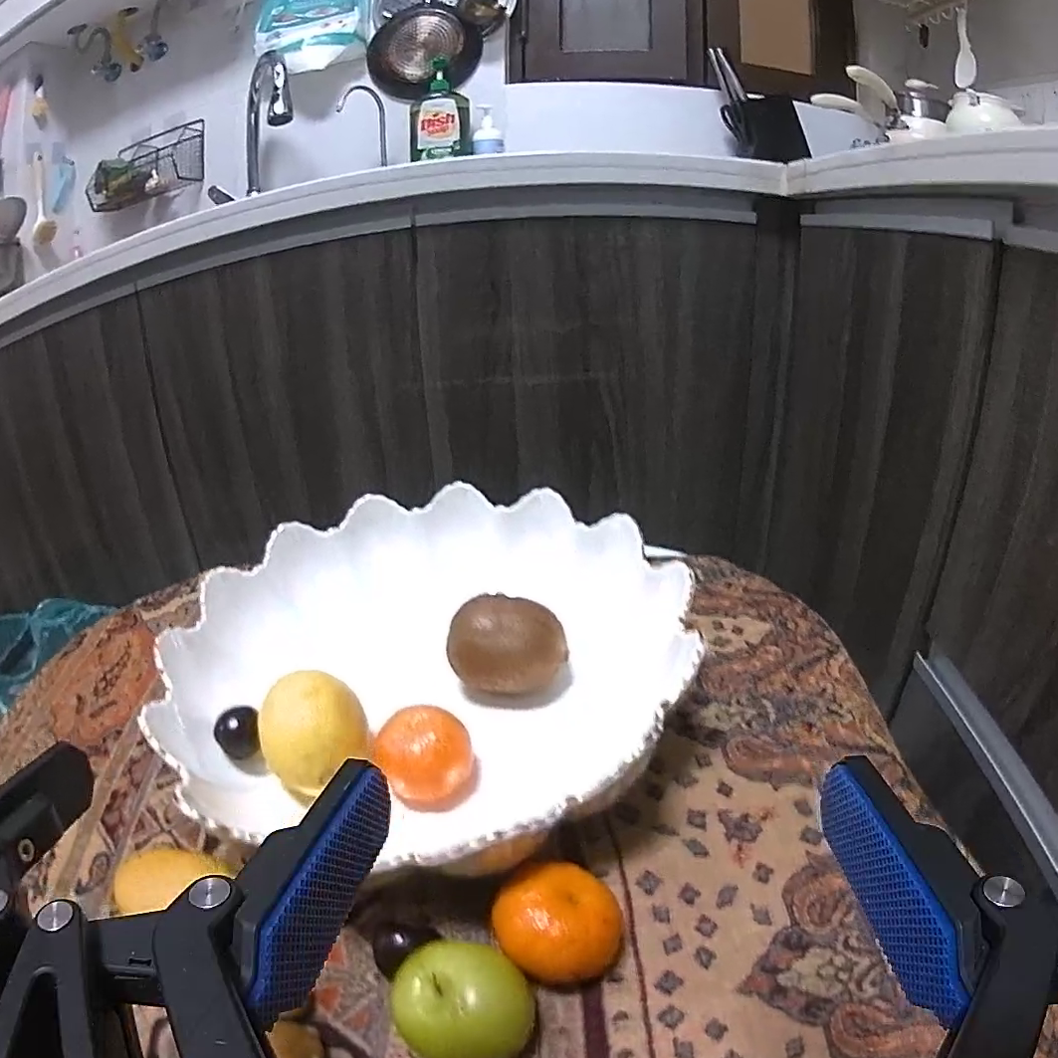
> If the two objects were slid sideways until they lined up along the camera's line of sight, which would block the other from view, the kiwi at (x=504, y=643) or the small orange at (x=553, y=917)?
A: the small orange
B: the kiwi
A
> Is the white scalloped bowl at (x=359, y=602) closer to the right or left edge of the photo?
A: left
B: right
A
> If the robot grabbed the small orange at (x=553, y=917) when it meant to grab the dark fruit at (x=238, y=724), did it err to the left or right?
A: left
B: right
B
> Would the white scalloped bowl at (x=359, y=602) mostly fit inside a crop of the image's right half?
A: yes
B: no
B
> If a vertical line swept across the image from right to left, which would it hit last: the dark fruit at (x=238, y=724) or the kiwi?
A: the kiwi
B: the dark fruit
B
